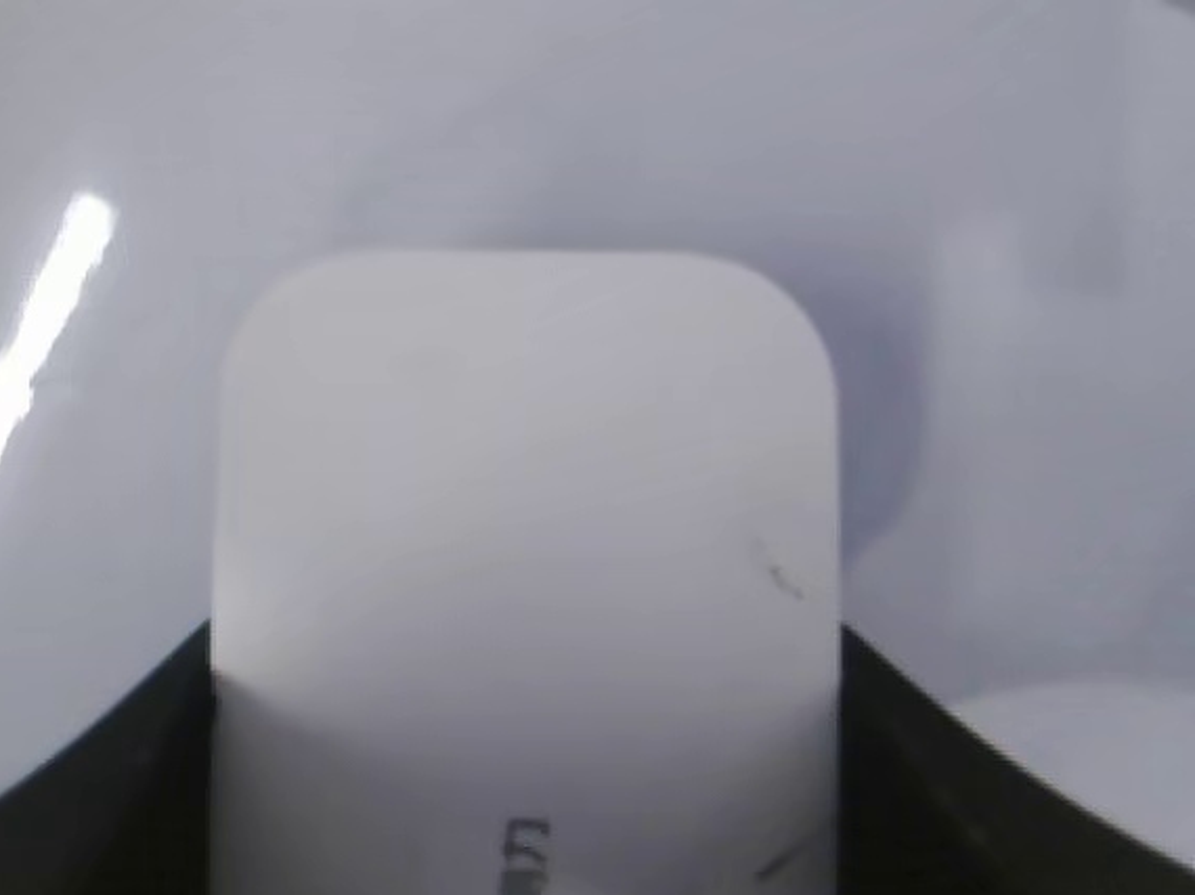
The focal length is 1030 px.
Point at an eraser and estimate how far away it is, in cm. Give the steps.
Position in the image: (525, 483)
Opposite edges: (212, 628), (839, 628)
Size in pixels = 839 - 212 = 627 px
Physical size ≈ 6.0 cm
Distance from the camera = focal length * physical size / size in pixels = 1030 * 6.0 / 627 = 9.9 cm
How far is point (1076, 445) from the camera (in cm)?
12.7
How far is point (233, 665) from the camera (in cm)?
10.0
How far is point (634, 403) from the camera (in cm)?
9.9
